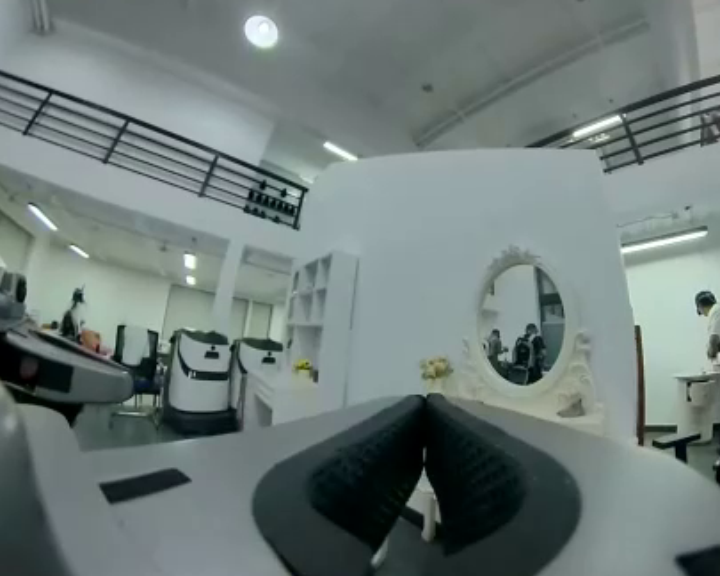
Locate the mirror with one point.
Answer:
(523, 326)

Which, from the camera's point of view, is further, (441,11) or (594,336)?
(441,11)

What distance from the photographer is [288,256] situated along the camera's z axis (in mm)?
4119

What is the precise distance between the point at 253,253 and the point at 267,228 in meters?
0.520

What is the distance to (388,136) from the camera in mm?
5663

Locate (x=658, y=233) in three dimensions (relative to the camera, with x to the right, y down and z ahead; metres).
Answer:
(3.486, -0.580, 1.934)

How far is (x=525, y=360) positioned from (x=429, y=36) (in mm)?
5028

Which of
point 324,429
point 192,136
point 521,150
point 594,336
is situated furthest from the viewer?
point 192,136

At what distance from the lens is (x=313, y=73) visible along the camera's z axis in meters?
4.193

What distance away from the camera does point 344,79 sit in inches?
169.71

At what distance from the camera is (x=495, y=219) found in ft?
4.427

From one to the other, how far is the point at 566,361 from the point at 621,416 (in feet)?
1.036

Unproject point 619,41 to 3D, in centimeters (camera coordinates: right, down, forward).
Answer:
(407.1, -414.1, 204.0)

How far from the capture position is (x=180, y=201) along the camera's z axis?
342.6 cm

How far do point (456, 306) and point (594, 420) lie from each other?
36.07 inches

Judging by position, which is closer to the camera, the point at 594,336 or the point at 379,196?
the point at 594,336

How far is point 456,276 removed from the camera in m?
1.519

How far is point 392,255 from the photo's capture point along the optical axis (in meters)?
2.104
